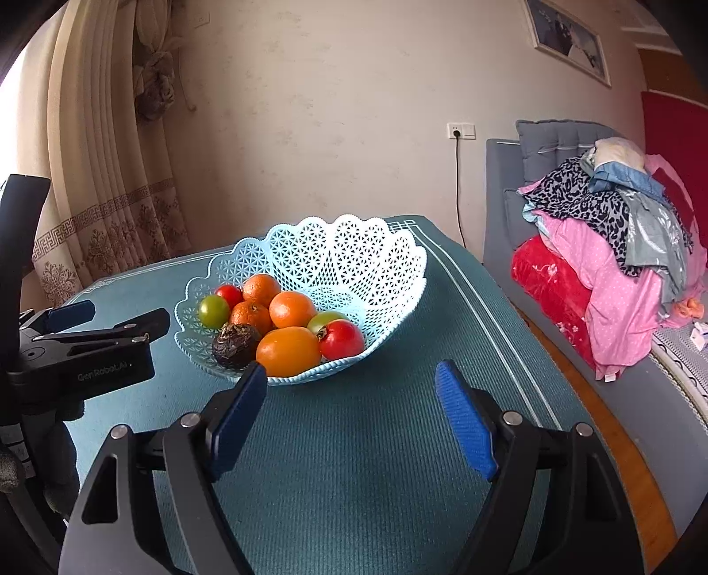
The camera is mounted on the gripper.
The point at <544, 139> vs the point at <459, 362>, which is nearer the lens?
The point at <459, 362>
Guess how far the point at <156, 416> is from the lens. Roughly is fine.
7 inches
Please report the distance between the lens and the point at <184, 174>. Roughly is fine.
45 inches
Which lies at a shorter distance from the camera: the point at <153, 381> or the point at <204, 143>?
The point at <153, 381>
